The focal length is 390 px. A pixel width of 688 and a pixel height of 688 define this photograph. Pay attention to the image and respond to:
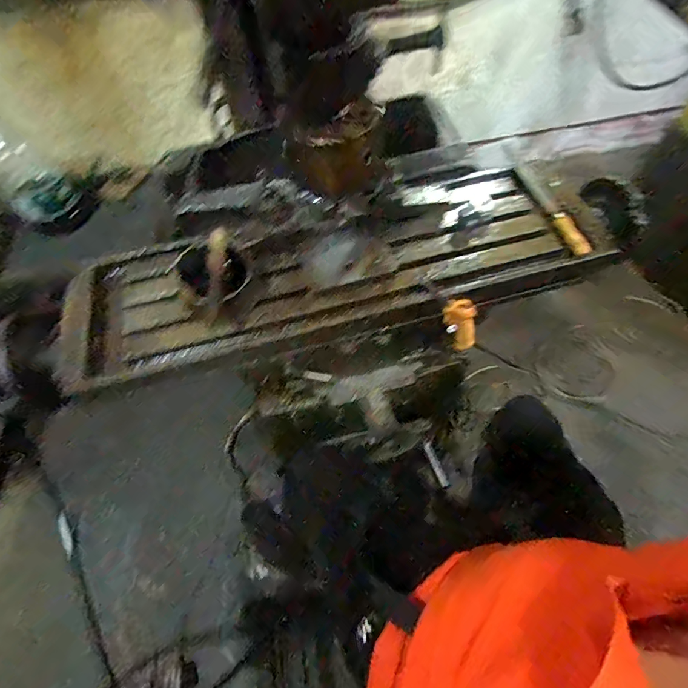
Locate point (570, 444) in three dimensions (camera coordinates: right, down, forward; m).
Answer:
(0.373, 0.165, 0.650)

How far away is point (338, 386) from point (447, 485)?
24.7 centimetres

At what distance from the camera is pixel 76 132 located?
1.30 meters

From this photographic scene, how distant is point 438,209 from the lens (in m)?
0.63

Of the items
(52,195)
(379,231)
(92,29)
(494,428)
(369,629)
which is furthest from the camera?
(52,195)

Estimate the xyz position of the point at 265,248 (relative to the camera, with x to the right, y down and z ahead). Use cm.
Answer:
(-11.5, -14.0, 57.7)

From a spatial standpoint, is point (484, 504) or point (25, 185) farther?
point (25, 185)

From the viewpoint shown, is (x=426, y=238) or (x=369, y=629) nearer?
(x=369, y=629)

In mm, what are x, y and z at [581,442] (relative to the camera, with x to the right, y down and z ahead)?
(387, 160, 642)

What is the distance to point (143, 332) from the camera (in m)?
0.55

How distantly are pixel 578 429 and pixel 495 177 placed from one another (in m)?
0.44

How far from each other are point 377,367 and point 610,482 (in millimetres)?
408

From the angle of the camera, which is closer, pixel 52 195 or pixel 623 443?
pixel 623 443

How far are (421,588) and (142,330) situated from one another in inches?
19.72

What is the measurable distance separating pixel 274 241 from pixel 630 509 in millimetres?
676

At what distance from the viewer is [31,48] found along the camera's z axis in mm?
1135

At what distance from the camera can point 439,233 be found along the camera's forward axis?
627 millimetres

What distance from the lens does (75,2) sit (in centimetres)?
110.8

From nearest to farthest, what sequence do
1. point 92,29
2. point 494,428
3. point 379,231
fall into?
point 379,231 < point 494,428 < point 92,29

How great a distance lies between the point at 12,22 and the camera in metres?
1.09

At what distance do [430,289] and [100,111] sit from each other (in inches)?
54.02

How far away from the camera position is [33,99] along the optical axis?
1.19 metres

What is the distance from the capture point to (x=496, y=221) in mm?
617
